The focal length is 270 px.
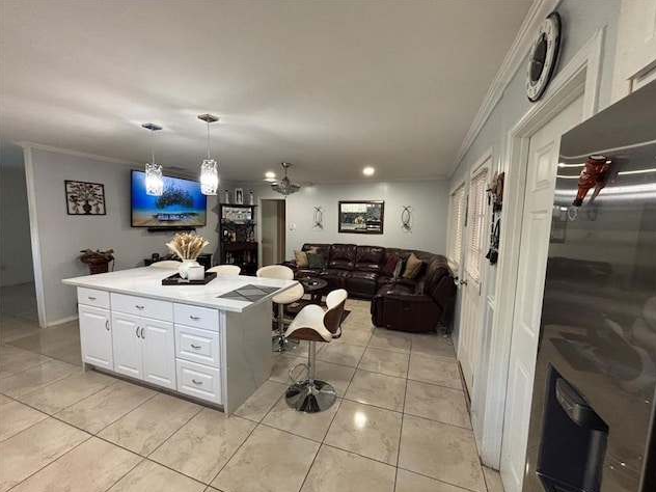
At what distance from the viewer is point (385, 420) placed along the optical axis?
6.99 feet

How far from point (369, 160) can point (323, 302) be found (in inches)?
99.9

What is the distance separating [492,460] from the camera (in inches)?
67.9

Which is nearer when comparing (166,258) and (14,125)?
(14,125)

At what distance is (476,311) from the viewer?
2315 mm

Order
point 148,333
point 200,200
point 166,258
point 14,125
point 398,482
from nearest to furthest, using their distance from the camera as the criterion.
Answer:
point 398,482 → point 148,333 → point 14,125 → point 166,258 → point 200,200

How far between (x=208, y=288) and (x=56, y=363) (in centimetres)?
197

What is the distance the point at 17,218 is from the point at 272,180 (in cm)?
560

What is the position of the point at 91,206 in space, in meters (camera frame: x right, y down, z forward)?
(-3.59, -0.61, 4.19)

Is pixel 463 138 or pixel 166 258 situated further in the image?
pixel 166 258

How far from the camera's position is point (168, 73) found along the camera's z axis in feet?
5.67

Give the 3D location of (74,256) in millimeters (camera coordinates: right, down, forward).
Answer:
(-3688, 158, 4007)

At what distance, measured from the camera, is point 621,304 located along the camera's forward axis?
0.51 m

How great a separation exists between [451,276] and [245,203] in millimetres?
5354

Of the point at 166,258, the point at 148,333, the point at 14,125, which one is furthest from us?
the point at 166,258

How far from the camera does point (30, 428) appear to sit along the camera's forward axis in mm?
1992

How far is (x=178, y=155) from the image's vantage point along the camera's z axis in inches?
160

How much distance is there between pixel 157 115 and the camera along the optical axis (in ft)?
8.05

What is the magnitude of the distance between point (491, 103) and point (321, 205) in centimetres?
478

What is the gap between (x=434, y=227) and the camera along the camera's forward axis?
5616 mm

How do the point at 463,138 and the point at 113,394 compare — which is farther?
the point at 463,138

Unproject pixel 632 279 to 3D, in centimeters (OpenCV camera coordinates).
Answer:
(55, 6, 49)

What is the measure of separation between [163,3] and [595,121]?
1604mm
